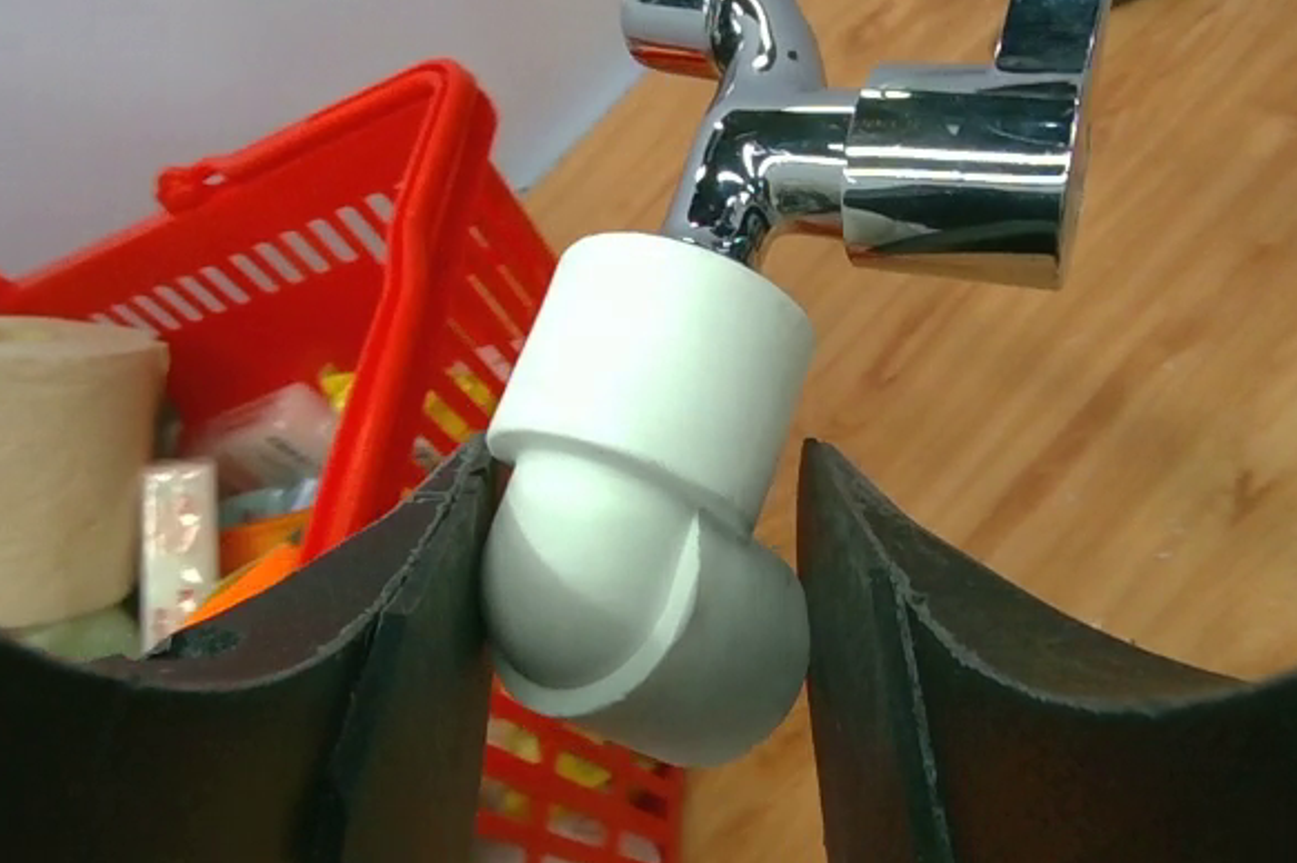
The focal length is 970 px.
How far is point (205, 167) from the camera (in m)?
0.376
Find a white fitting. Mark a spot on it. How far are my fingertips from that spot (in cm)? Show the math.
Where the fingertips would meet: pixel (655, 458), depth ≈ 14.9 cm
White fitting: pixel (644, 603), depth ≈ 11.2 cm
Ahead = object depth − fingertip depth = 11.2 − 14.9 = -3.7 cm
Right of the fingertips ≈ -0.1 cm
Down from the fingertips ≈ 1.3 cm
Straight-line distance = √(ahead² + right² + down²) = √((-3.7)² + (-0.1)² + 1.3²) = 3.9 cm
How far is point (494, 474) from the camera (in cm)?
12.8
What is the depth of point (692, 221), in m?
0.135
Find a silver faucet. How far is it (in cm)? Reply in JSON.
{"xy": [926, 163], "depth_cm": 12.4}
